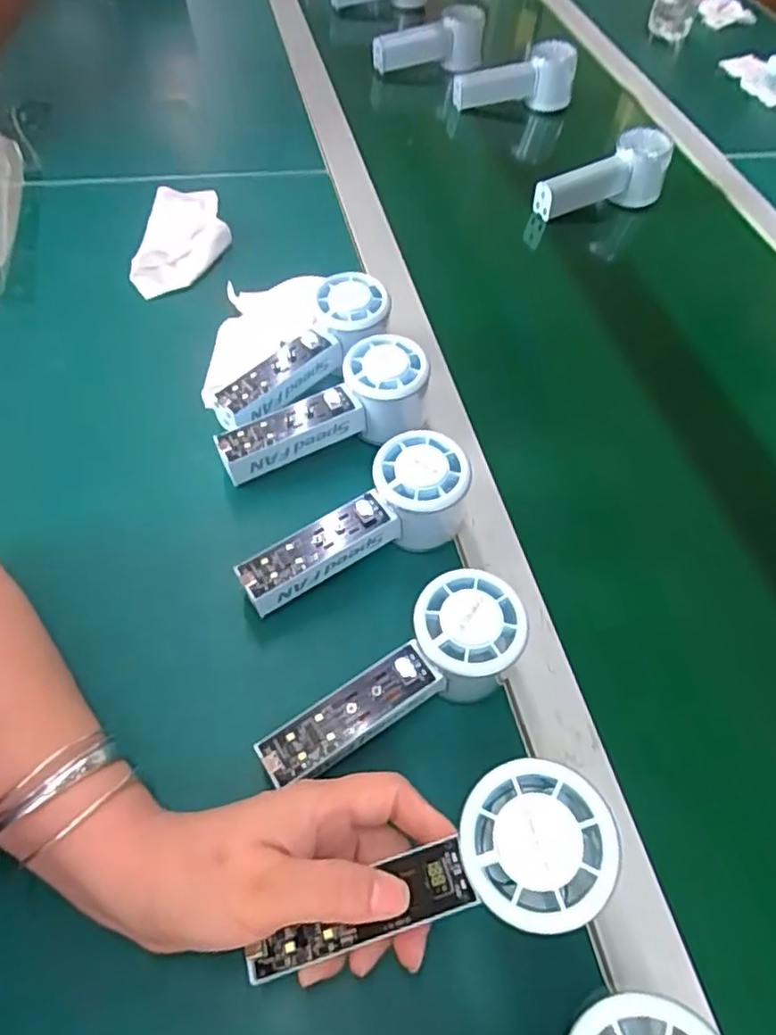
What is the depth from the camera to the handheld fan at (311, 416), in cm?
45.5
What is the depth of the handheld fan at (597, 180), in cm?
67.9
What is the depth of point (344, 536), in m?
0.371
